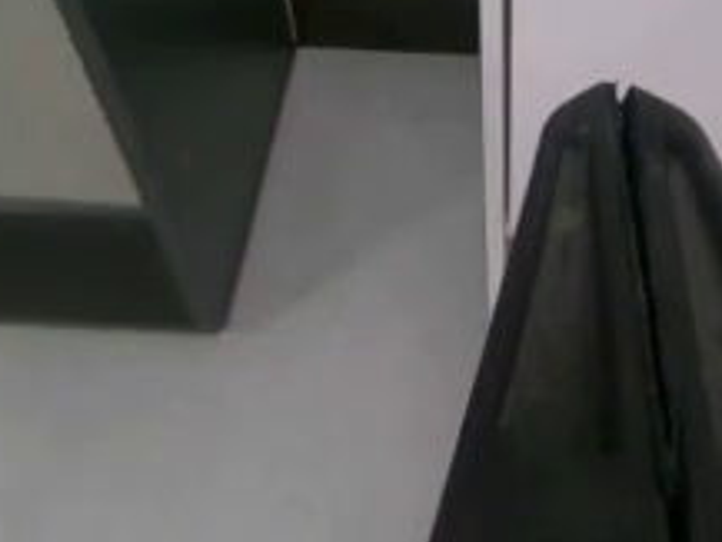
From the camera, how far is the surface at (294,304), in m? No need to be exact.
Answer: 0.65 m
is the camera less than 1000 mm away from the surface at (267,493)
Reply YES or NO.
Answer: YES
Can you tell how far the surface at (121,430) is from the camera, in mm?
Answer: 624 mm
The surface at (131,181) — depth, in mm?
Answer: 528 mm
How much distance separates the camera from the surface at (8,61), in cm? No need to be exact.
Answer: 47 cm
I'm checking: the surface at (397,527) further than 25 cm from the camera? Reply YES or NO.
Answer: YES
